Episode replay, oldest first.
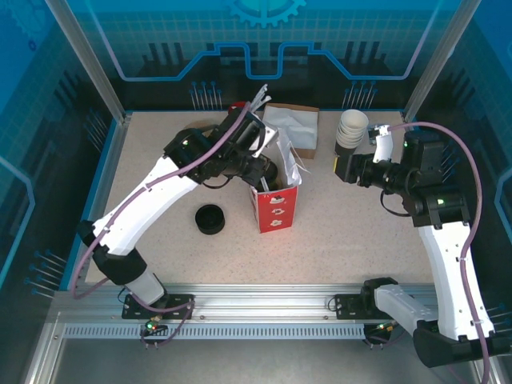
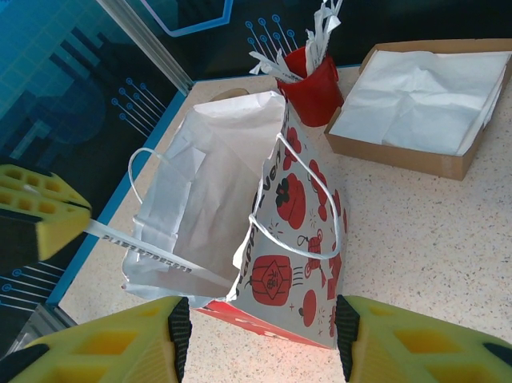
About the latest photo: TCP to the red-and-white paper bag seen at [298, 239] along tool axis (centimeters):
17.5
